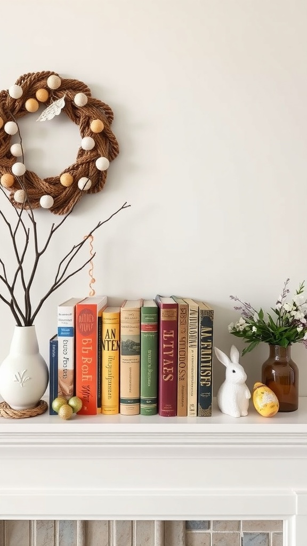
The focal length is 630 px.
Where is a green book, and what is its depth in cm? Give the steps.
Location: (148, 357)
Edge pixels: (148, 414), (150, 300)
Size in the image = √((150 − 148)² + (414 − 300)²) = 114 px
True size ≈ 22.5 cm
Distance from the camera = focal length × true size / size in the image = 630 × 22.5 / 114 = 124.3 cm
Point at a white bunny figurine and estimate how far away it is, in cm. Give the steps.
Location: (233, 385)
Edge pixels: (232, 345), (236, 416)
Size in the image = √((236 − 232)² + (416 − 345)²) = 71 px
True size ≈ 14.2 cm
Distance from the camera = focal length × true size / size in the image = 630 × 14.2 / 71 = 126.0 cm
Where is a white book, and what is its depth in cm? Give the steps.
Location: (66, 346)
Edge pixels: (65, 396), (67, 299)
Size in the image = √((67 − 65)² + (396 − 299)²) = 97 px
True size ≈ 19.3 cm
Distance from the camera = focal length × true size / size in the image = 630 × 19.3 / 97 = 125.4 cm
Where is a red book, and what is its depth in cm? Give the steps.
Location: (168, 355)
Edge pixels: (168, 297), (168, 416)
Size in the image = 416 − 297 = 119 px
True size ≈ 23.5 cm
Distance from the camera = focal length × true size / size in the image = 630 × 23.5 / 119 = 124.4 cm
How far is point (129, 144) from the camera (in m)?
1.386
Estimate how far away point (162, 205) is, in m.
1.385
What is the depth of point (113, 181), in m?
1.383
